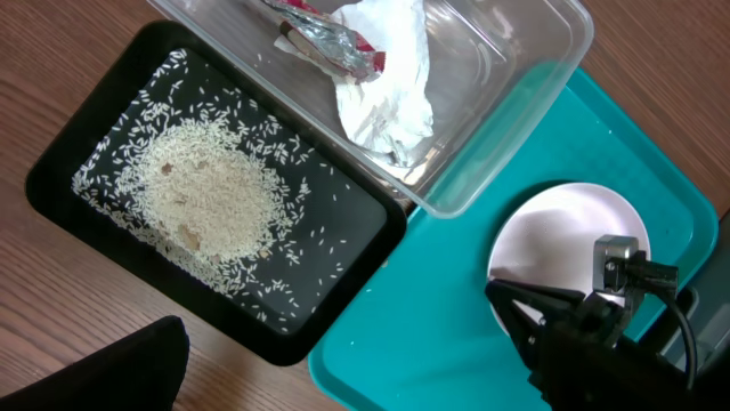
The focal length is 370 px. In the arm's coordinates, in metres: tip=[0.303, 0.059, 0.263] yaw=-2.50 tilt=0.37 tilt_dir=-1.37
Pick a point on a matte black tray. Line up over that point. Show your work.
Matte black tray: at (363, 218)
Spot straight below the gripper: (320, 206)
Gap right in the image ≈ 0.041 m
Gap up in the image ≈ -0.012 m
Image right, in the arm's axes = (cos(yaw), sin(yaw)) = (cos(-2.50), sin(-2.50)) = (-0.801, -0.598)
Image up, in the arm's axes = (-sin(yaw), cos(yaw)) = (0.598, -0.801)
Move = gap right × image right + gap up × image up = 0.041 × (-0.801, -0.598) + (-0.012) × (0.598, -0.801) = (-0.040, -0.015) m
Goal = tip + move = (0.303, 0.059) + (-0.040, -0.015) = (0.263, 0.044) m
Length of the move = √((-0.040)² + (-0.015)²) = 0.043 m
Lined up before moving (within 0.02 m)? 0.043 ≥ 0.02, so no
